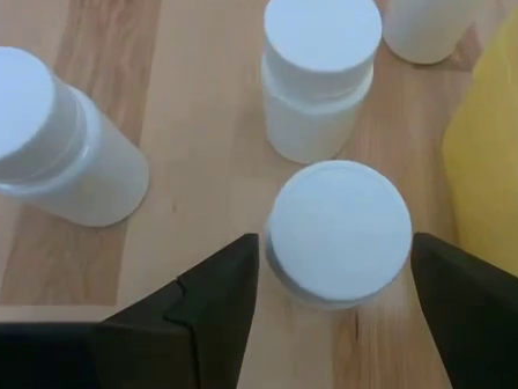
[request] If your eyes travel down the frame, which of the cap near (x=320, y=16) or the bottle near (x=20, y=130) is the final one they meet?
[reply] the bottle
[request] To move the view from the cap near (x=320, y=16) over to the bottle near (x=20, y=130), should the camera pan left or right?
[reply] left
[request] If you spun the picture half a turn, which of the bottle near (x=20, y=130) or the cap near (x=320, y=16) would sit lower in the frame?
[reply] the cap
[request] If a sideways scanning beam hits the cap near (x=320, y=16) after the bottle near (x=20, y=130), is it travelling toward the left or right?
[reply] right
